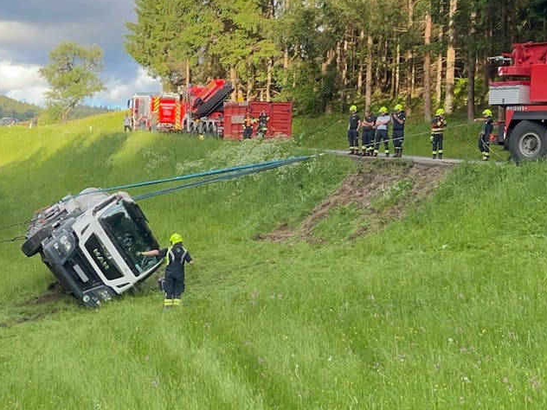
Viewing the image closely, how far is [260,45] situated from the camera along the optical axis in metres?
44.8

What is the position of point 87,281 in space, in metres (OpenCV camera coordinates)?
(-4.13, 1.70, 18.17)

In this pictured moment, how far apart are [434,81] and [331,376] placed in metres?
34.3

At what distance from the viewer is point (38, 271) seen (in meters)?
22.1

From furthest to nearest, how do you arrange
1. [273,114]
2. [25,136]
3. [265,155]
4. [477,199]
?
[25,136] → [273,114] → [265,155] → [477,199]

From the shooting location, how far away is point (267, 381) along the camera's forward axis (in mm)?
9233

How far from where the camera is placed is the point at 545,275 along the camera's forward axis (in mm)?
12096

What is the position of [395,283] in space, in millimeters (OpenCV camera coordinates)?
(1976, 1276, 13700)

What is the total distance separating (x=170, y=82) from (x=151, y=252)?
152 ft

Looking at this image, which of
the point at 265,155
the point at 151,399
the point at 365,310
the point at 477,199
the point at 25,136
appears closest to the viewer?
the point at 151,399

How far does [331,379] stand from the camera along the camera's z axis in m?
8.84

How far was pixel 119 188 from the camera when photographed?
22.9 m

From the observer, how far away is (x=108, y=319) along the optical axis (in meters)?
15.7

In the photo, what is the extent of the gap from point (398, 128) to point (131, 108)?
31.1 metres

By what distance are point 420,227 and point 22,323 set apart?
8.73m

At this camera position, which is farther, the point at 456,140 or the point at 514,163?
the point at 456,140

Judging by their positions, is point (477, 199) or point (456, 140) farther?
point (456, 140)

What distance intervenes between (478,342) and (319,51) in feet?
94.8

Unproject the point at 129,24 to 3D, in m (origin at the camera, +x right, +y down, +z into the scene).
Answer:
(-10.86, -13.57, 61.78)

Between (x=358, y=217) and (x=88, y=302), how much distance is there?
261 inches

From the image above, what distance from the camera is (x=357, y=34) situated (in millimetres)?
41712

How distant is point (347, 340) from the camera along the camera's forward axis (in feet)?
35.3

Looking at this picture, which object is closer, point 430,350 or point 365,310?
point 430,350
